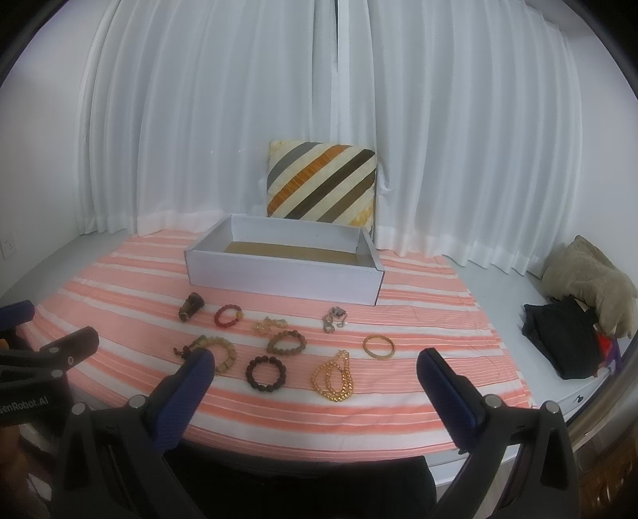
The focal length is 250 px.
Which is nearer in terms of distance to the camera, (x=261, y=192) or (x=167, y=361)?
(x=167, y=361)

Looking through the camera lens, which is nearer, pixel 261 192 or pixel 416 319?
pixel 416 319

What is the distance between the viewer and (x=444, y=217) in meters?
0.84

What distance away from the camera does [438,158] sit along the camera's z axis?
0.72 m

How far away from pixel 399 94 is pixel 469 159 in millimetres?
364

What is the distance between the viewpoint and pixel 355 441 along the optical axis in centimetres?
28.8

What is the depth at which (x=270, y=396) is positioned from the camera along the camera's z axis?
0.35 meters

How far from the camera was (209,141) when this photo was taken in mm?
737

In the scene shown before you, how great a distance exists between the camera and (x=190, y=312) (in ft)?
1.55

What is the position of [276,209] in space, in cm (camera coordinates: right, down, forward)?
(-13.1, -22.7, 82.0)

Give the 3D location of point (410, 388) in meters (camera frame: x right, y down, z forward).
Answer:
(0.169, 0.198, 0.377)

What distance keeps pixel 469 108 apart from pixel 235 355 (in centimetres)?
107.8

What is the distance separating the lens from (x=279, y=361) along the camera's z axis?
0.41m

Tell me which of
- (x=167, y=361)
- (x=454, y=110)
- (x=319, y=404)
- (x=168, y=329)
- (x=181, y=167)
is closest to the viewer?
(x=319, y=404)

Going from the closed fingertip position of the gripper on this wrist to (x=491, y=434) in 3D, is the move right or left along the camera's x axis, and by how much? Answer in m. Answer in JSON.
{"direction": "right", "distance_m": 0.051}

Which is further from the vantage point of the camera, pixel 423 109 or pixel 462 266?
pixel 462 266

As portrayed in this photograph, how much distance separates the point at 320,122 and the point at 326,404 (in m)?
0.86

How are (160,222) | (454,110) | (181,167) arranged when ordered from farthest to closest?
(160,222)
(181,167)
(454,110)

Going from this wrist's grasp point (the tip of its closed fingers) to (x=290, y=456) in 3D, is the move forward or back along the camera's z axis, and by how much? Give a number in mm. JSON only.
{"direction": "forward", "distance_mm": 134}

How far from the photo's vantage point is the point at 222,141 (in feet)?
2.44

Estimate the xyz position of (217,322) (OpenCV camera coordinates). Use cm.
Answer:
(-20.4, 9.8, 47.9)

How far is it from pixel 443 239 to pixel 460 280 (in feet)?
0.69

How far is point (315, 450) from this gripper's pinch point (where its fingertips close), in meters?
0.25

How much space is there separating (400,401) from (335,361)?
140 millimetres

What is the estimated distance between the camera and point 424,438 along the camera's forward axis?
28.7 centimetres

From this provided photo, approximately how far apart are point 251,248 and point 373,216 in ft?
1.46

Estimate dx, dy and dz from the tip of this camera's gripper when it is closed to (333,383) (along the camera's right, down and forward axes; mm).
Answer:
(31, 144, 255)
